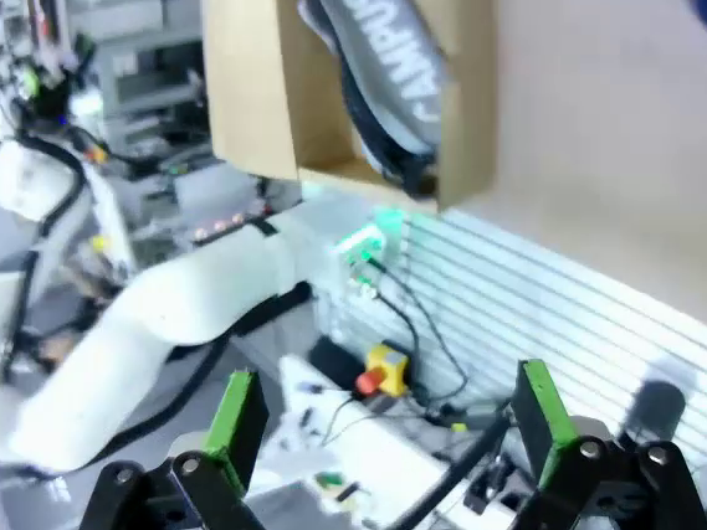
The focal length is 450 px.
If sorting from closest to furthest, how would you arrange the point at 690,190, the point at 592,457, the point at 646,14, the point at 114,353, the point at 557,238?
the point at 592,457 < the point at 646,14 < the point at 690,190 < the point at 557,238 < the point at 114,353

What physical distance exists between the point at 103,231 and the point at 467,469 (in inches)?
88.41

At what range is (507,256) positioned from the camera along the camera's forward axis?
0.580m

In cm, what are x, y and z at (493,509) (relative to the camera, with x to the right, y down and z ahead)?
(23.5, 41.5, 66.6)

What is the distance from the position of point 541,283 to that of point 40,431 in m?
0.660

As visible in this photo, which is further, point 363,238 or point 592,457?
point 363,238

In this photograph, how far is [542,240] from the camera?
1.273 ft

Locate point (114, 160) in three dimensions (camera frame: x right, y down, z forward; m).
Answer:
(-1.068, -0.464, 1.803)

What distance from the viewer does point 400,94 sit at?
0.370 metres

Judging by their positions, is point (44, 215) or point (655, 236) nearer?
point (655, 236)

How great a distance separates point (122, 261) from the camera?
2072 millimetres

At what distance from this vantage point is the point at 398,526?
44.5 centimetres

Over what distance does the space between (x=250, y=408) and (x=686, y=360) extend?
0.527m

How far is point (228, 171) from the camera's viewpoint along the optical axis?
2223 mm

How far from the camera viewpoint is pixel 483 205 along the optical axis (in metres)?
0.419

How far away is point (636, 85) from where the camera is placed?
0.880 ft

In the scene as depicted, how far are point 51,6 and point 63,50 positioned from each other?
21.7 centimetres

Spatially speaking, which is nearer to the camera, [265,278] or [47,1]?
[265,278]

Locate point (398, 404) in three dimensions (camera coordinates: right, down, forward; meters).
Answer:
(0.085, 0.268, 0.845)

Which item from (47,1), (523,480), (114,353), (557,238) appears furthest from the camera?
(47,1)

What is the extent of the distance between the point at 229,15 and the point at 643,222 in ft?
1.515

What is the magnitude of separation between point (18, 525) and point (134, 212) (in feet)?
7.279

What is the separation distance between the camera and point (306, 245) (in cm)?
66.7
